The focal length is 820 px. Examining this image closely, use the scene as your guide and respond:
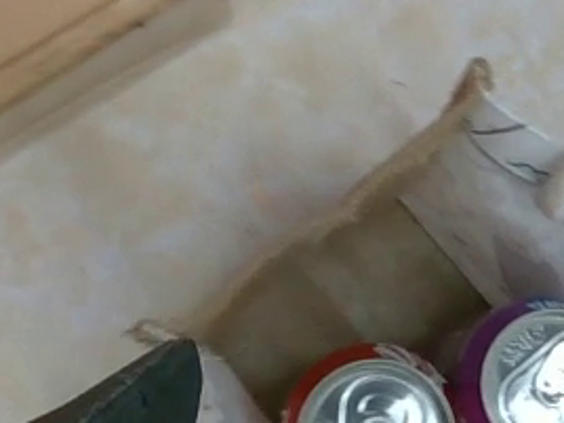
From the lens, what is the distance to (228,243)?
15.96 inches

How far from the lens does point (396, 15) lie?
1.403 ft

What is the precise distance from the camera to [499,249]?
32.9 centimetres

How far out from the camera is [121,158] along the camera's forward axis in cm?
41.4

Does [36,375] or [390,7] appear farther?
[390,7]

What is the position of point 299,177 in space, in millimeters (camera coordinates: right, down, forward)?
(10, -16, 412)

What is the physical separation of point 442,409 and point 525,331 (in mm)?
41

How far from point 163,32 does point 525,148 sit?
19.3 centimetres

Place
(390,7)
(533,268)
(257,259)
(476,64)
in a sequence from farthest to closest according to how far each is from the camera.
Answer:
1. (390,7)
2. (257,259)
3. (533,268)
4. (476,64)

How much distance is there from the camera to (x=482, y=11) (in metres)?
0.428

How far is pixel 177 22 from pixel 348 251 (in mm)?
132

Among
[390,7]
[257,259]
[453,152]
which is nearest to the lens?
[453,152]

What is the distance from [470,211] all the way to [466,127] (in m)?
0.052

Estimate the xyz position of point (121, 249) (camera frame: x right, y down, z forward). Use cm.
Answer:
(-7.5, 1.9, 40.6)

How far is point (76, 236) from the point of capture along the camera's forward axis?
40.7cm

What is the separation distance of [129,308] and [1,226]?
7.2cm

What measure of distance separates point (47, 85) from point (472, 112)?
0.640 ft

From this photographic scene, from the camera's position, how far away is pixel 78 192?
411 millimetres

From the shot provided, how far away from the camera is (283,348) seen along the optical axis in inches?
15.37

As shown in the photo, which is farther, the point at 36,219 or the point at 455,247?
the point at 36,219

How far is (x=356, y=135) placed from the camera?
41.5 cm

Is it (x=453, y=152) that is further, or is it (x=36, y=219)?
(x=36, y=219)

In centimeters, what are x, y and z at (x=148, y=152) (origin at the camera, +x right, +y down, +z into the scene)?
(-6.3, -2.8, 41.5)
